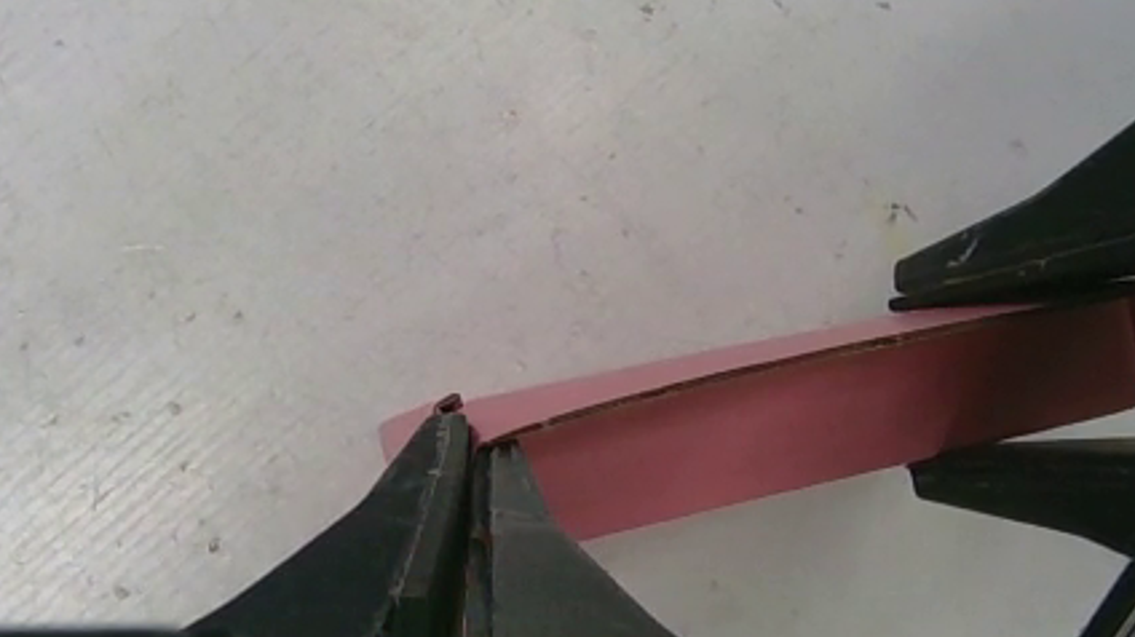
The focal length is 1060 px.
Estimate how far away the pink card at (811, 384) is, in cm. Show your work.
Physical size ≈ 2.3 cm
Edge pixels: (802, 335), (830, 476)
Apparent size = √((830 − 802)² + (476 − 335)²) = 144 px
Depth = focal length × physical size ÷ apparent size = 1060 × 2.3 ÷ 144 = 16.9 cm
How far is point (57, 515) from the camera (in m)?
0.218
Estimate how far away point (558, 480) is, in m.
0.156
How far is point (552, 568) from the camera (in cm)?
9.2
